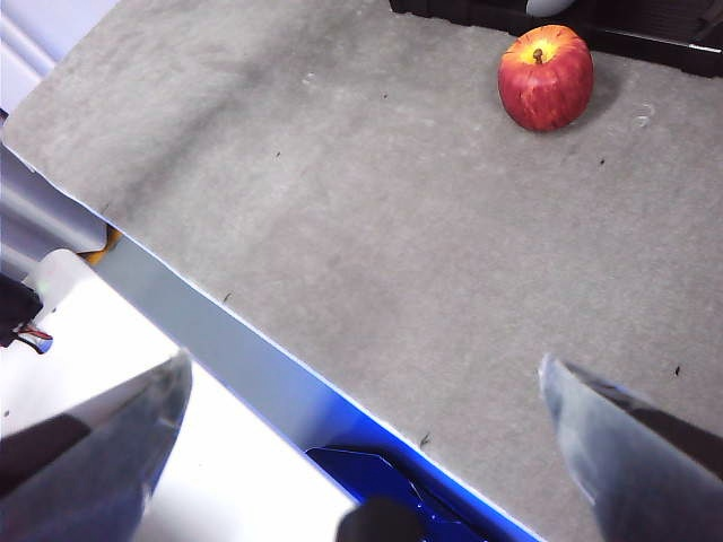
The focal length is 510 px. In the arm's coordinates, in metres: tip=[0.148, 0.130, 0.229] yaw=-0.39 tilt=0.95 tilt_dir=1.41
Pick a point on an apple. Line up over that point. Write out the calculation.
Apple: pixel (546, 76)
Where the gripper would land: (472, 490)
Gap right in the image ≈ 0.087 m
Gap up in the image ≈ 0.264 m
Image right, in the arm's axes = (cos(yaw), sin(yaw)) = (cos(-0.39), sin(-0.39)) = (0.925, -0.380)
Image up, in the arm's axes = (-sin(yaw), cos(yaw)) = (0.380, 0.925)
Move = gap right × image right + gap up × image up = 0.087 × (0.925, -0.380) + 0.264 × (0.380, 0.925) = (0.181, 0.211) m
Target = tip + move = (0.148, 0.130) + (0.181, 0.211) = (0.329, 0.341) m
Distance to move = √(0.181² + 0.211²) = 0.278 m
Lined up before the move (within 0.02 m)? 0.278 ≥ 0.02, so no
